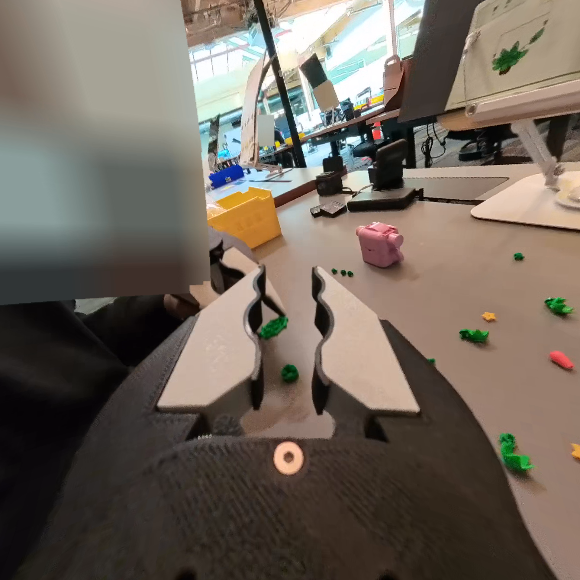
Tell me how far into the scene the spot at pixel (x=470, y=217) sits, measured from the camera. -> Approximately 0.365 m
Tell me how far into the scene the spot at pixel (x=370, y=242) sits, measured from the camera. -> Approximately 0.327 m
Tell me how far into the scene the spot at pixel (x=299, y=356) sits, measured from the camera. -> Approximately 0.257 m
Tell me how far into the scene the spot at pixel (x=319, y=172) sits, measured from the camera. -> Approximately 0.940 m
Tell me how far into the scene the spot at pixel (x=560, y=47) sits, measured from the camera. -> Approximately 0.225 m
